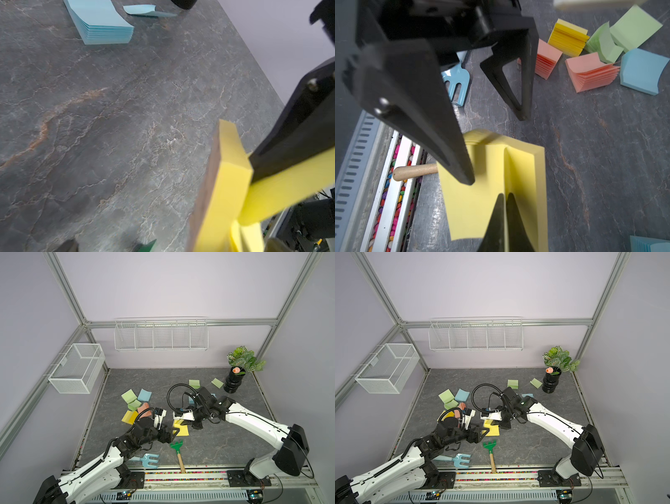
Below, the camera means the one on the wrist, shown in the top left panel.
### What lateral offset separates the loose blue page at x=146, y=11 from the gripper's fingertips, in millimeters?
left by 38 mm

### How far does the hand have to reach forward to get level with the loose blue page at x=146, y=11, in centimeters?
approximately 39.3 cm

